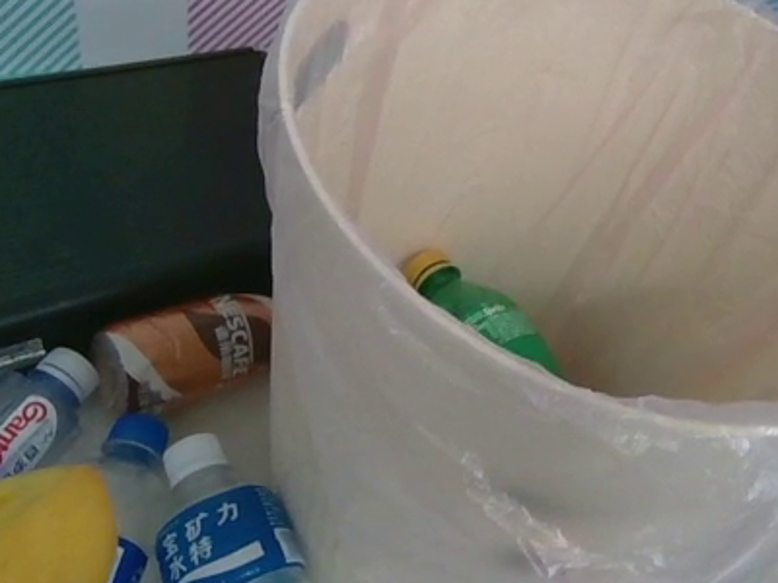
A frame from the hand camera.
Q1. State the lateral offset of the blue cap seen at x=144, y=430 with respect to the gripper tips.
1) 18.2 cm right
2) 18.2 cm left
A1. 2

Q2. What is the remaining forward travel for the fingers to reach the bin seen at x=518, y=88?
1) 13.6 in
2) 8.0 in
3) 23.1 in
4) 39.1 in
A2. 1

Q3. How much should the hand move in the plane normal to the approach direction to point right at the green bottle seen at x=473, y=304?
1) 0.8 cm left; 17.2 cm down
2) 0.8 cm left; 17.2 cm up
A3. 1

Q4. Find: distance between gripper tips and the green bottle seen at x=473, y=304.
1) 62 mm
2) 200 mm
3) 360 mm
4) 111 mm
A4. 3

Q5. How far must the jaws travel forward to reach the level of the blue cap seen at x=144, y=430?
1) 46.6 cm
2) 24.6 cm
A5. 2

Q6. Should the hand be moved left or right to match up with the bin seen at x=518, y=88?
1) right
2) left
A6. 1

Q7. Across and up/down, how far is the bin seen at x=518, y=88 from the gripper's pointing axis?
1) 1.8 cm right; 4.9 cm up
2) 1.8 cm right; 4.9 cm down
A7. 2

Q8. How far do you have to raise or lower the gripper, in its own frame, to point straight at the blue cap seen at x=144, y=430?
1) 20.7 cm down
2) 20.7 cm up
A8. 1

